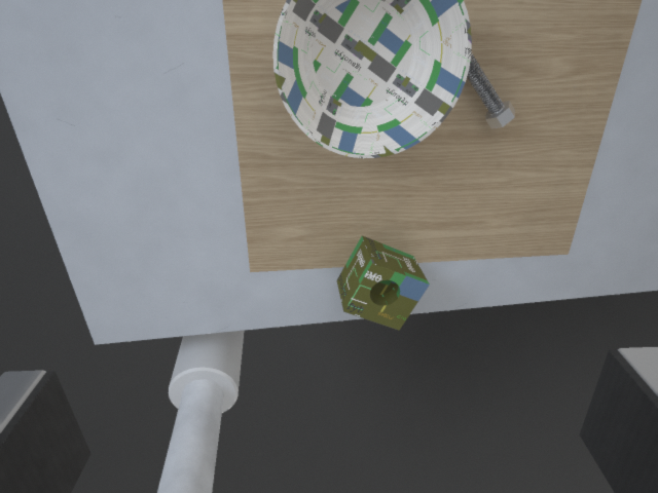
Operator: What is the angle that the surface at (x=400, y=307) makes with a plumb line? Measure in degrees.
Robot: 90
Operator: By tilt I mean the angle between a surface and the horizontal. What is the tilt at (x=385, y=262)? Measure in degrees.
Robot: 89
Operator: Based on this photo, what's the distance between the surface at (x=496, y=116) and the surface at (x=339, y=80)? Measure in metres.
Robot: 0.161
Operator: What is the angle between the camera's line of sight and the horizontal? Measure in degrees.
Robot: 61
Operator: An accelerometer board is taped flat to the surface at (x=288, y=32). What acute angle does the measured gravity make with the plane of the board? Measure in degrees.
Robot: 31
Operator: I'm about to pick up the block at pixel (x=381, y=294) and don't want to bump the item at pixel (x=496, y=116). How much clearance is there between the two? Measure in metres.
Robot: 0.169
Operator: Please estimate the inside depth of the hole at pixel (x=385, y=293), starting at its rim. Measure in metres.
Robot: 0.022
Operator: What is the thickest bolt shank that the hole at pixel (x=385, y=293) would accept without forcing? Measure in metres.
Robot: 0.034
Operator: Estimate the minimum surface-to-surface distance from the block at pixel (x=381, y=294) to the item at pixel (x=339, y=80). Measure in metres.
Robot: 0.111
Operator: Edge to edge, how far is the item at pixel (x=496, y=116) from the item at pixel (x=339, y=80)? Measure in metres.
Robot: 0.029
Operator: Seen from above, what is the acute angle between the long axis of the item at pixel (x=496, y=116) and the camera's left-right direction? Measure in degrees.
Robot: 50
